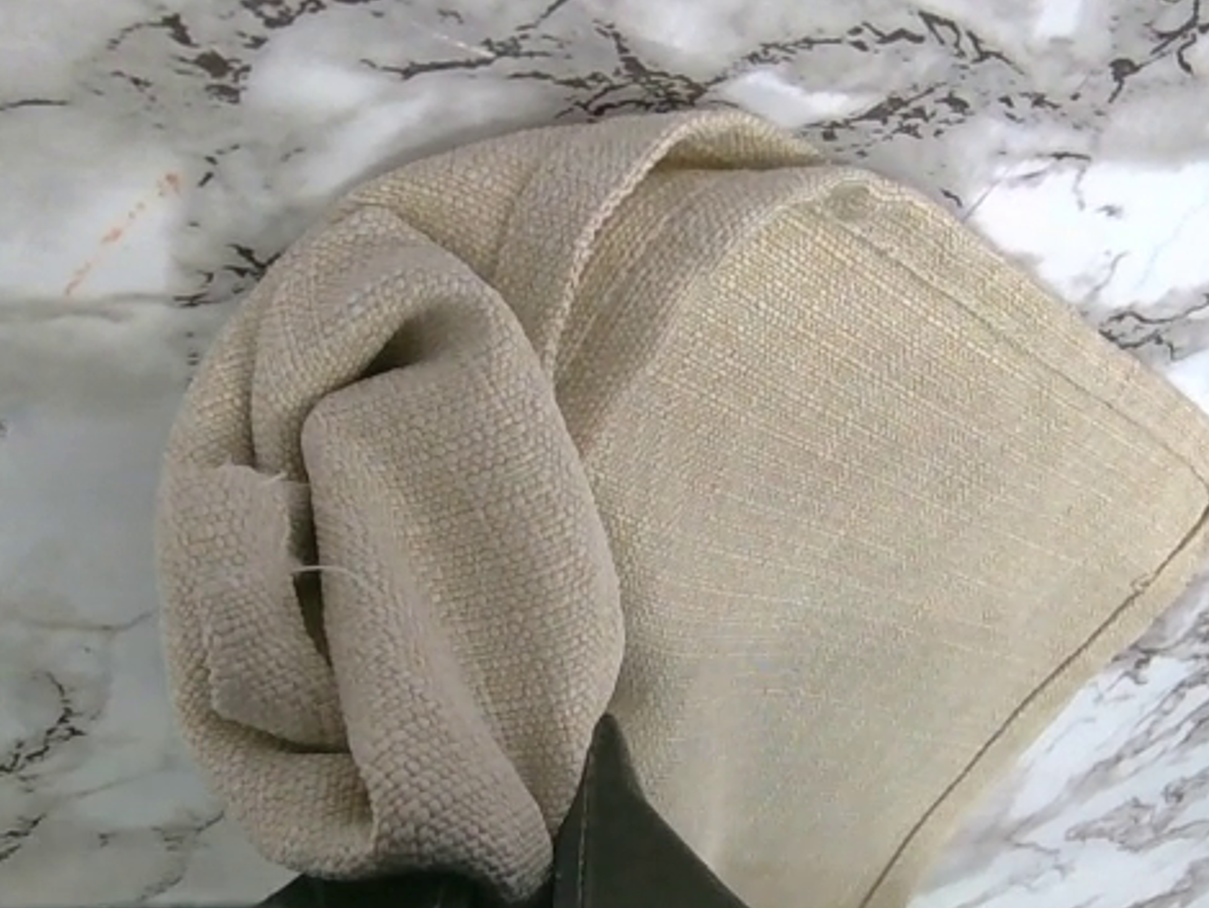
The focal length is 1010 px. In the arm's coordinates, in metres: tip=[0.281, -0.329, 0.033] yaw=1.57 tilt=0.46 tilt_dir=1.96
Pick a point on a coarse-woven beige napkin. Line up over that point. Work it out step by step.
Coarse-woven beige napkin: pixel (662, 423)
Going straight down, the gripper lands at: (493, 660)
Error right in the picture: about 0.026 m
Error up in the picture: about 0.039 m
Picture right, in the arm's axes = (cos(yaw), sin(yaw)) = (cos(1.57), sin(1.57)) = (0.001, 1.000)
Picture up, in the arm's axes = (-sin(yaw), cos(yaw)) = (-1.000, 0.001)
Move = error right * picture right + error up * picture up = 0.026 * (0.001, 1.000) + 0.039 * (-1.000, 0.001) = (-0.039, 0.026) m
Target = tip + move = (0.281, -0.329) + (-0.039, 0.026) = (0.242, -0.303) m
Length of the move = sqrt((-0.039)^2 + 0.026^2) = 0.047 m
Already lined up (within 0.02 m)? 0.047 >= 0.02, so no
